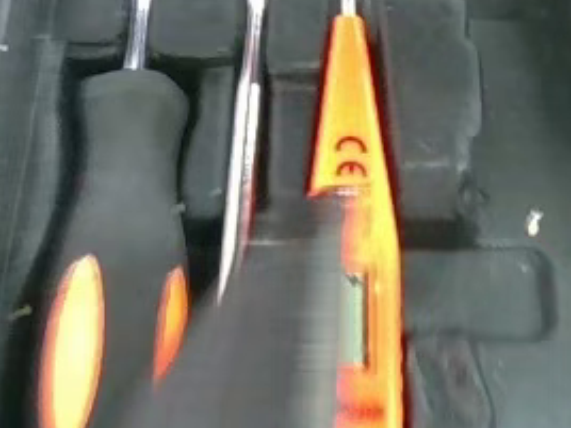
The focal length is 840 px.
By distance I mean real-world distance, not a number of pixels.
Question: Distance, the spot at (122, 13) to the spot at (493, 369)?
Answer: 10.1 centimetres

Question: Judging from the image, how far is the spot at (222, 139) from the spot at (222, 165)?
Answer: 0.5 centimetres

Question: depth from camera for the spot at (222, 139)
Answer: 16.4 centimetres

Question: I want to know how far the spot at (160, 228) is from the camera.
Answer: 15.4 centimetres

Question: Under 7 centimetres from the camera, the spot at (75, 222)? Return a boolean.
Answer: False

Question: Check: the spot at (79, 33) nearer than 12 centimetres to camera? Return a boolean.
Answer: False

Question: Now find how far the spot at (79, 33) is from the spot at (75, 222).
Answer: 4.0 centimetres

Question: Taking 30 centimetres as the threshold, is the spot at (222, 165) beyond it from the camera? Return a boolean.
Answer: False

